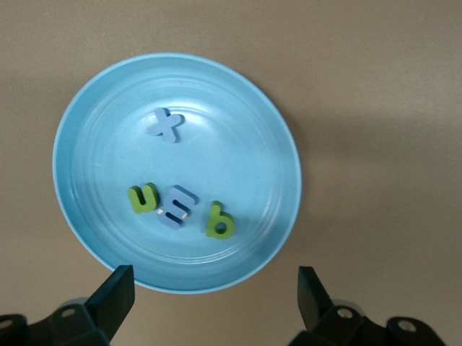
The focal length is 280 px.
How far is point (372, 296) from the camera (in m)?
0.265
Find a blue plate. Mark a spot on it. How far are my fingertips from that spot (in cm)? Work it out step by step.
Where the fingertips would meet: at (215, 281), depth: about 16.4 cm
Blue plate: at (233, 156), depth: about 23.4 cm
Forward = object depth - fingertip depth = 23.4 - 16.4 = 7.0 cm
Right of the fingertips: about 1.1 cm
Down from the fingertips: about -7.8 cm
Total distance = sqrt(forward^2 + right^2 + down^2) = sqrt(7.0^2 + 1.1^2 + (-7.8)^2) = 10.5 cm
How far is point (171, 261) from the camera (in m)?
0.260
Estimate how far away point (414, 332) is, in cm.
9.2
